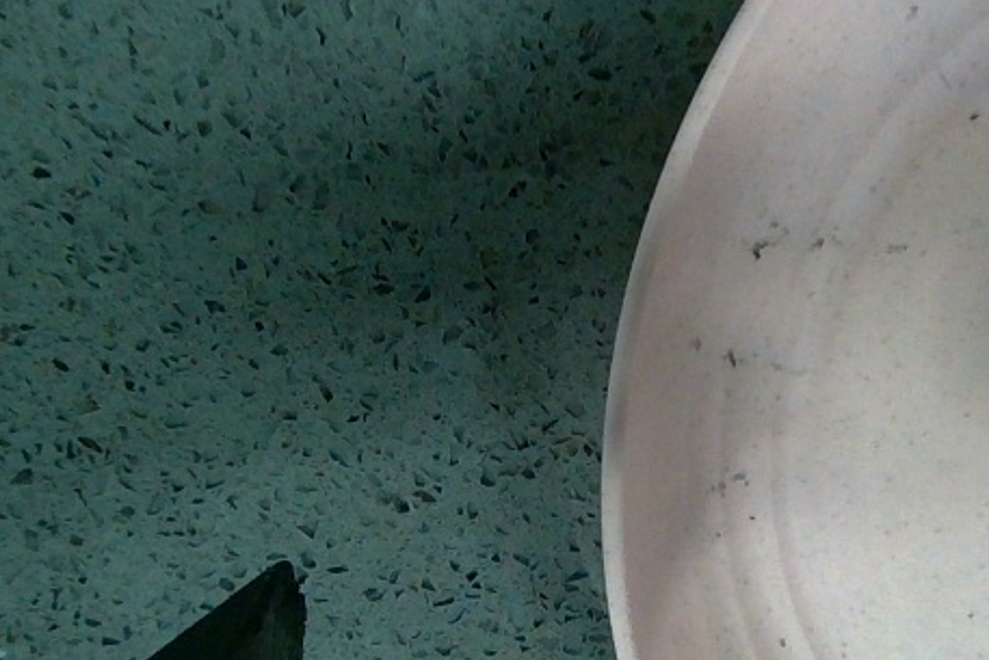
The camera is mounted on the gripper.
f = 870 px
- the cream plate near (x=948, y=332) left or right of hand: right
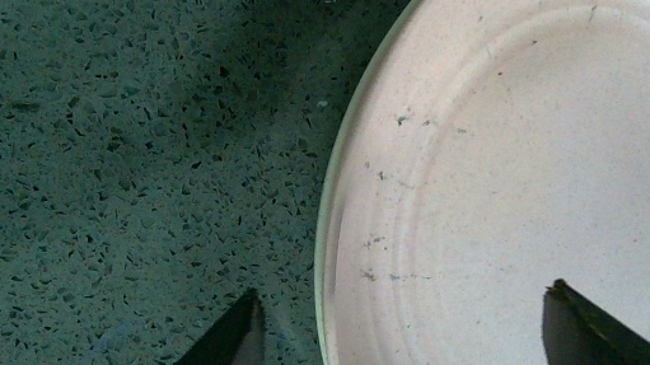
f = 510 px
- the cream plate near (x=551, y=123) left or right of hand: right
